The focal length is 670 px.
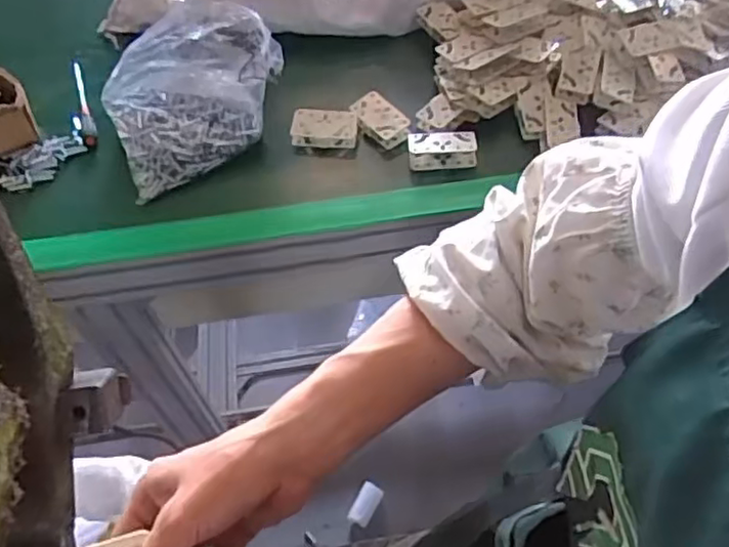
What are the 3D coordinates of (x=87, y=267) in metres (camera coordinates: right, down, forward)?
(-0.300, -0.006, 0.739)

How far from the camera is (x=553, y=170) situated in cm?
38.9

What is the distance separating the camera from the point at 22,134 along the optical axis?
85.2 centimetres

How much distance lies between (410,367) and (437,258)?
6.9 cm

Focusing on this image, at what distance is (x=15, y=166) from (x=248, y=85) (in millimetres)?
307

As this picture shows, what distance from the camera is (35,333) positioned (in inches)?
9.35

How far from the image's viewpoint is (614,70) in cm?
80.3

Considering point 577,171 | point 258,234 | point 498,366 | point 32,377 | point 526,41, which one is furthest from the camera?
point 526,41

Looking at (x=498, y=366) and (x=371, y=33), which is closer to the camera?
(x=498, y=366)

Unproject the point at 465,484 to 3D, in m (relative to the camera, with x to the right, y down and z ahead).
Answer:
(0.200, 0.415, 1.343)

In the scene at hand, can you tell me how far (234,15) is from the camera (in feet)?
2.687

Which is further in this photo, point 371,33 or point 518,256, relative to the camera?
point 371,33

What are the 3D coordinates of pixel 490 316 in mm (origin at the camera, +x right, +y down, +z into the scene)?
(75, 25, 397)

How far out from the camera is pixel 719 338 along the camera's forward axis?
10.04 inches

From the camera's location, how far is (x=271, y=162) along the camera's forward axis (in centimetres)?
82.0

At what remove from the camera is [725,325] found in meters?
0.253

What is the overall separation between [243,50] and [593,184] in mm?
579

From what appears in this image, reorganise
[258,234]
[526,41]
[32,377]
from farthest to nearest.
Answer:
[526,41], [258,234], [32,377]

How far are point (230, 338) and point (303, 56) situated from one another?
0.693 meters

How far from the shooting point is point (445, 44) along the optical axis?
0.847 metres

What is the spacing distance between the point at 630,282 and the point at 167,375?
0.800m

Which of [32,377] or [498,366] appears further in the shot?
[498,366]

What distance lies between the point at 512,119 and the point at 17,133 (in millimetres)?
617
